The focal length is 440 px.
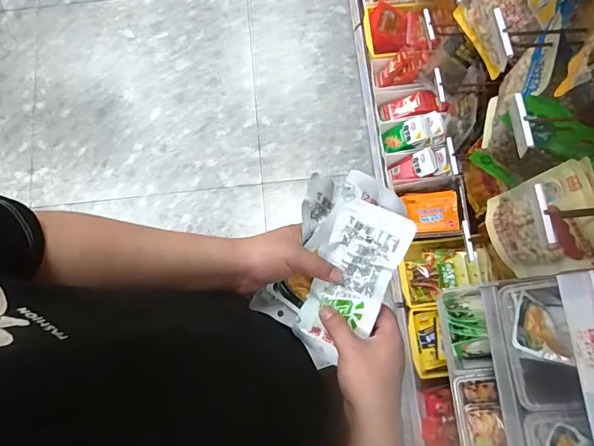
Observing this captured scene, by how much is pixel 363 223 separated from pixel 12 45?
1.76m

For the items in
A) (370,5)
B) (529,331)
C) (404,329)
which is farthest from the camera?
(370,5)

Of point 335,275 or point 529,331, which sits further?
point 529,331

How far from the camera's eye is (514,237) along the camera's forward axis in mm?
770

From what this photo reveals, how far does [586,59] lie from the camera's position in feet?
1.89

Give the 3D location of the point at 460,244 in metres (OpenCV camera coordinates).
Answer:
(0.455, 0.059, 1.201)

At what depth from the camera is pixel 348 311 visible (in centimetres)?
47.9

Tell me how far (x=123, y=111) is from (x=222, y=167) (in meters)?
0.43

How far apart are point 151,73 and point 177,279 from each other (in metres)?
1.37

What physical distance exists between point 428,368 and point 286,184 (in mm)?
736

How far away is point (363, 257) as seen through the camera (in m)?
0.47

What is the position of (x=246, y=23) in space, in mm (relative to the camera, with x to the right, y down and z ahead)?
(-188, -748, 1652)

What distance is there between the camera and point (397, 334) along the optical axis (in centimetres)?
47.3

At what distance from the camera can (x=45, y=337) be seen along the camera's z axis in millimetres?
243

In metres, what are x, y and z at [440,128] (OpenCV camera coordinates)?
(0.404, -0.265, 1.216)

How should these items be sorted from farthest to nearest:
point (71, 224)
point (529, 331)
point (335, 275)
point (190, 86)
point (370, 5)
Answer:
point (190, 86), point (370, 5), point (529, 331), point (335, 275), point (71, 224)

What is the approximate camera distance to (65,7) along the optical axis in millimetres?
1702

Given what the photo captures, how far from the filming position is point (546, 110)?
26.07 inches

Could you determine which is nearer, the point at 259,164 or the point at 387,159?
the point at 387,159

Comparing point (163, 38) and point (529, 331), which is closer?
point (529, 331)

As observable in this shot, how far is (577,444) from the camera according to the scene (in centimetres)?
53.7

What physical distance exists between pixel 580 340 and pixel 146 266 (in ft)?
1.48

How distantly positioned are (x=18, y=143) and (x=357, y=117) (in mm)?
1203
